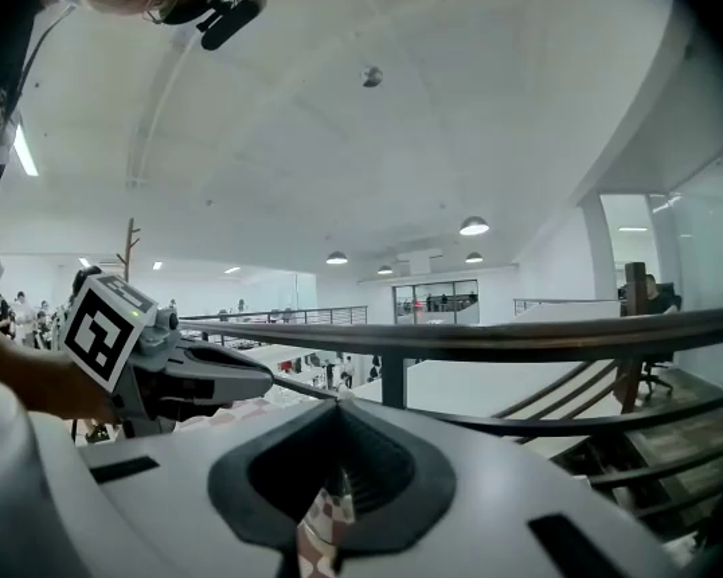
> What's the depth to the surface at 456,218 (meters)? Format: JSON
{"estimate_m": 4.88}
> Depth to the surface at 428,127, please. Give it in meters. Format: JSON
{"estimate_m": 2.54}
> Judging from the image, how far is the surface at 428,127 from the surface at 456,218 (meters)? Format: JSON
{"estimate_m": 2.79}
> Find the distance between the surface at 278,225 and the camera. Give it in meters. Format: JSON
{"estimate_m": 4.55}
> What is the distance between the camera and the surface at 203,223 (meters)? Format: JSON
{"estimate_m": 3.81}
